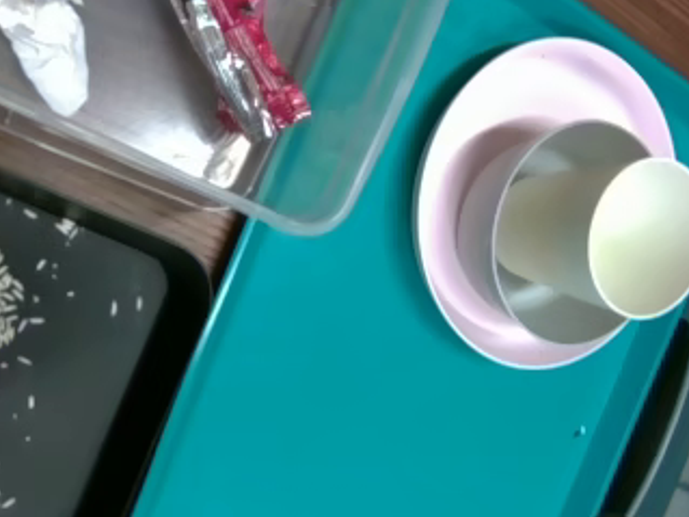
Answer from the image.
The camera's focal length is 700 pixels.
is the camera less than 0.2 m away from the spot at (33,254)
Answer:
No.
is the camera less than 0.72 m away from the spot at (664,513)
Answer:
Yes.
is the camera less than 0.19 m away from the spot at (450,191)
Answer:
No.
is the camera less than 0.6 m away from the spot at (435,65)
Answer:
Yes.
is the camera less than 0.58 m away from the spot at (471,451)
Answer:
Yes.
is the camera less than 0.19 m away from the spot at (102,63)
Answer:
No.
